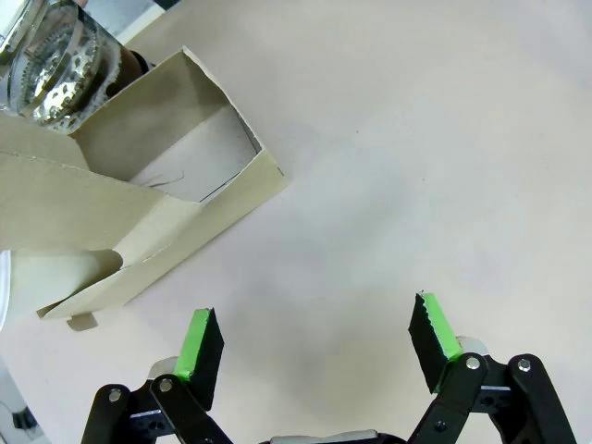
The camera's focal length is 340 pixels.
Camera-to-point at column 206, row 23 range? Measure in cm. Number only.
26.2

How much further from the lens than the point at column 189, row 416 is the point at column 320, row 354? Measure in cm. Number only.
15.8

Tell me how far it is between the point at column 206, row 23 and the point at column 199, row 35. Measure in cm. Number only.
1.4

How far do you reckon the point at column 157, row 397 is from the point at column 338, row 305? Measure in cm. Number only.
16.7

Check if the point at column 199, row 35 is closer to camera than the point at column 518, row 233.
no

